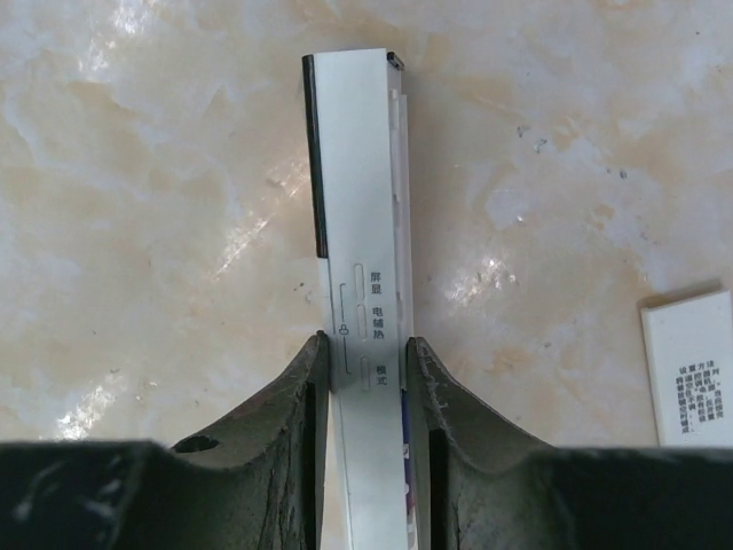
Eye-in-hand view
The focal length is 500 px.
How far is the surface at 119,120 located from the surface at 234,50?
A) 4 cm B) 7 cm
A)
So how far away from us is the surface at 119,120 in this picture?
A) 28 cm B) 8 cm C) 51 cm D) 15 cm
D)
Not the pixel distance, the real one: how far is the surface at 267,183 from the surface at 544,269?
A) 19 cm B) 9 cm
B)
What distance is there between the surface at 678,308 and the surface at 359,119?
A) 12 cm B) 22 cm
A)
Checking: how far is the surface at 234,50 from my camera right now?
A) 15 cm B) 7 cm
A)
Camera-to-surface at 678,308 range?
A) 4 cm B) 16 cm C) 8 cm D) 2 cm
B)
